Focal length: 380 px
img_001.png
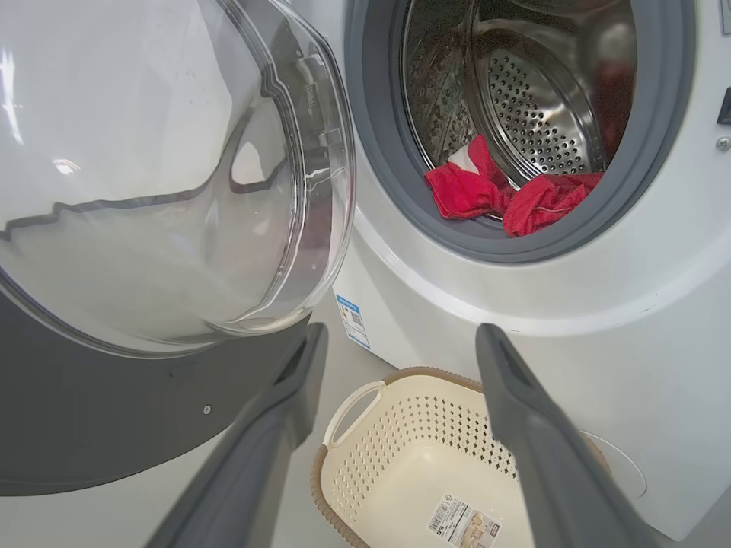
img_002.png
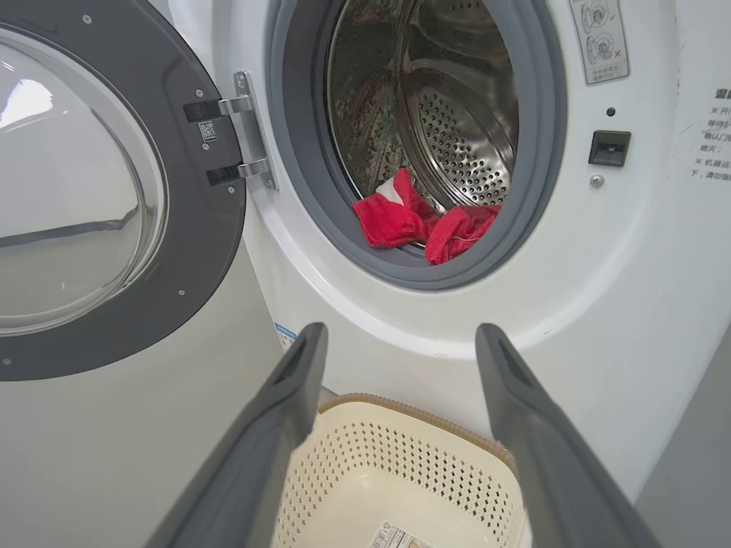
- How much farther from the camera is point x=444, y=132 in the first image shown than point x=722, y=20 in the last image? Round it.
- 15 in
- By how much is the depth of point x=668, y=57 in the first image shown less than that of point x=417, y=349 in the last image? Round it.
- 9 in
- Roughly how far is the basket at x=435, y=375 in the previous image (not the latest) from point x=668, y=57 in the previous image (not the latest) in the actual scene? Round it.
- 15 in
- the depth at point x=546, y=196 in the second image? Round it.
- 10 in
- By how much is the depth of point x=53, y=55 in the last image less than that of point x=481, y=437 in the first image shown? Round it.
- 5 in
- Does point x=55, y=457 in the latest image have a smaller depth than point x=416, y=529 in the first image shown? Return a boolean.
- false
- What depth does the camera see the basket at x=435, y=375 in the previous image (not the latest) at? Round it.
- 18 in
